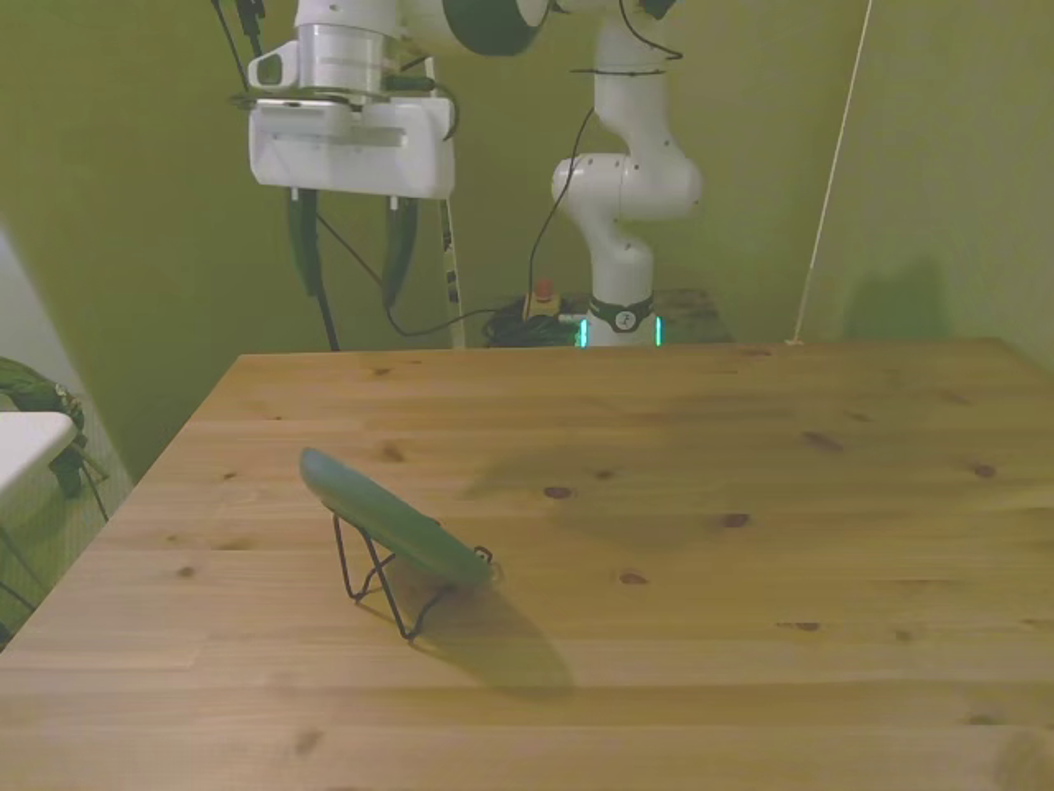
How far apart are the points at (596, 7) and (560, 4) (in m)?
0.06
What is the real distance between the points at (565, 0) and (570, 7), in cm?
1.3
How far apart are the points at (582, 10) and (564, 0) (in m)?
0.03
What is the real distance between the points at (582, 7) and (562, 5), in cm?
3.2
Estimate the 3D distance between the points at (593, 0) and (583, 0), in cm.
1.5
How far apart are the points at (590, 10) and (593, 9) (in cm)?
0.8
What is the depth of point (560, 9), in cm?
89.2
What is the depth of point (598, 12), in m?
0.87
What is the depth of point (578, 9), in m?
0.88
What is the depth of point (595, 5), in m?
0.85
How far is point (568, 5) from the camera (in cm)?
87.6
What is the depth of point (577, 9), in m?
0.88
